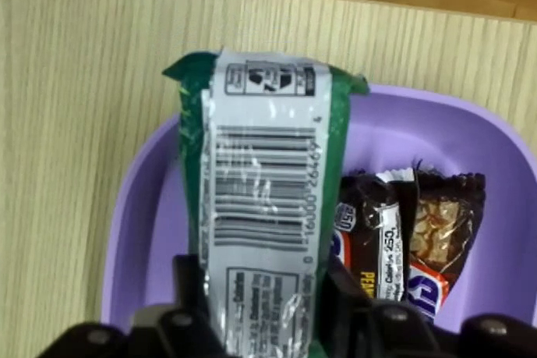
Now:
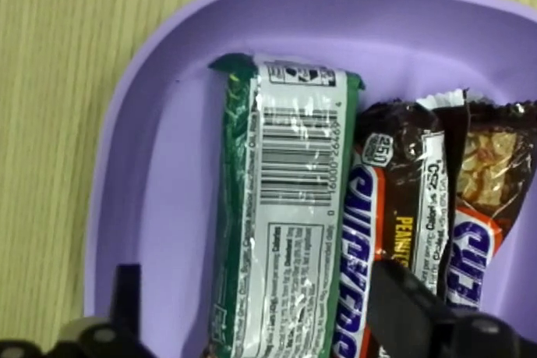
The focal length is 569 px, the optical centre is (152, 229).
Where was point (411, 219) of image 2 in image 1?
[373, 274]
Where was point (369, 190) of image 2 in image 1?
[338, 250]
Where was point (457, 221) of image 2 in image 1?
[412, 275]
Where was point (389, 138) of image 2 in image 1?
[352, 208]
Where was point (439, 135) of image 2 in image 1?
[393, 207]
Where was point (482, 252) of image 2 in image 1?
[432, 301]
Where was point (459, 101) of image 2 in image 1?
[410, 177]
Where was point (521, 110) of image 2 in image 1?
[464, 181]
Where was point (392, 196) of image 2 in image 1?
[357, 255]
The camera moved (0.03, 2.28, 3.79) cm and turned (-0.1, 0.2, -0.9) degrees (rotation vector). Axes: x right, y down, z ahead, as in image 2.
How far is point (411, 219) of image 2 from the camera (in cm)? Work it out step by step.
Same point in image 1: (373, 274)
Lens distortion: small
Corrected for the turn = (373, 274) rotated by (0.1, -0.2, 0.9) degrees = (370, 276)
Shift in y = 276 - 219 = 57 px
Pixels from centre = 276 - 229 = 47 px
Depth = (focal length * move down - pixels from centre * move ahead) / shift = (569 * 2.28 - 47 * 3.79) / 57 = (1297.32 - 178.13) / 57 = 1119.19 / 57 = 19.6 cm
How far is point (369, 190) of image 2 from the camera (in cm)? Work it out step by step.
Same point in image 1: (338, 250)
Lens distortion: small
Corrected for the turn = (338, 250) rotated by (0.1, -0.2, 0.9) degrees = (335, 252)
Shift in y = 252 - 190 = 62 px
Pixels from centre = 252 - 229 = 23 px
Depth = (focal length * move down - pixels from centre * move ahead) / shift = (569 * 2.28 - 23 * 3.79) / 62 = (1297.32 - 87.17) / 62 = 1210.15 / 62 = 19.5 cm
